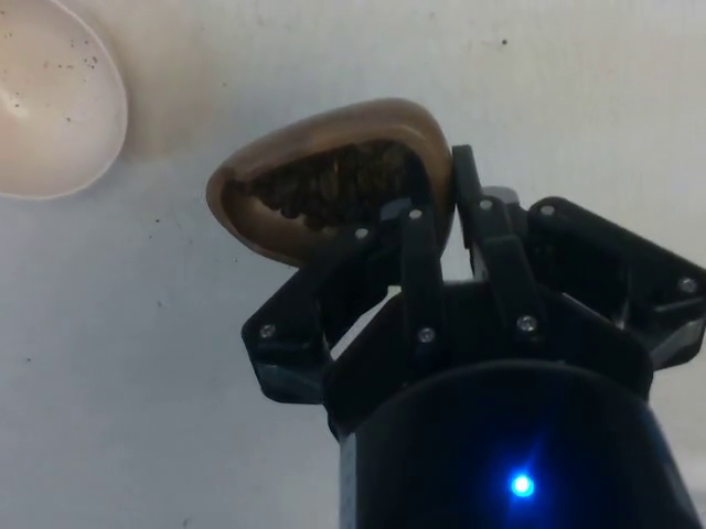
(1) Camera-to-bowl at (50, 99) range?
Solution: Looks like 0.399 m.
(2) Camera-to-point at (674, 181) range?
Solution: Looks like 0.459 m.
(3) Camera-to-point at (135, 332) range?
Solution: Looks like 0.504 m.
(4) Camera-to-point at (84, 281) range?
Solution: Looks like 0.477 m.
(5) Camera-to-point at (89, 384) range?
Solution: Looks like 0.529 m.
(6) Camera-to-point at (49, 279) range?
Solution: Looks like 0.474 m.
